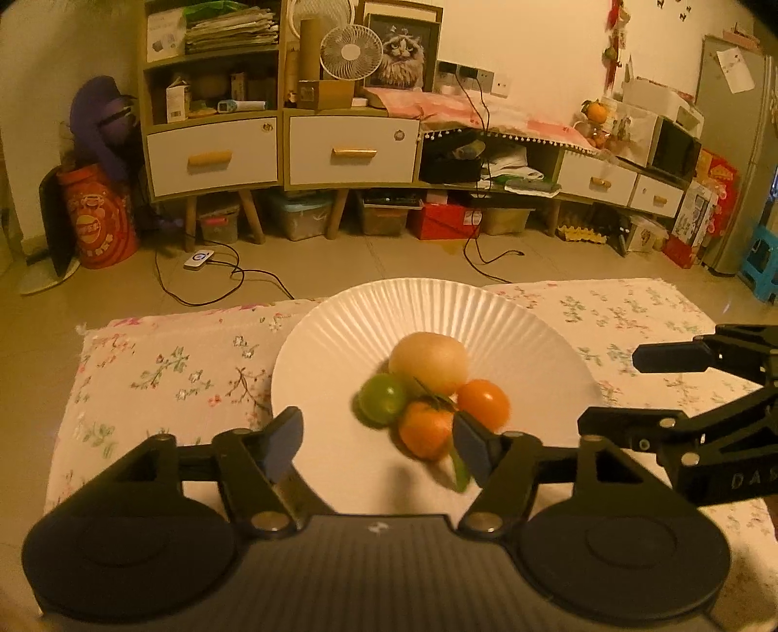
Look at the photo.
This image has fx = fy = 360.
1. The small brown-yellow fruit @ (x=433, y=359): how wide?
Something like 33 mm.
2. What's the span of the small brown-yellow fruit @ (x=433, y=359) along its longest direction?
49 mm end to end.
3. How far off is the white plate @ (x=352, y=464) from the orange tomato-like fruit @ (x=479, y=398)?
Approximately 86 mm.
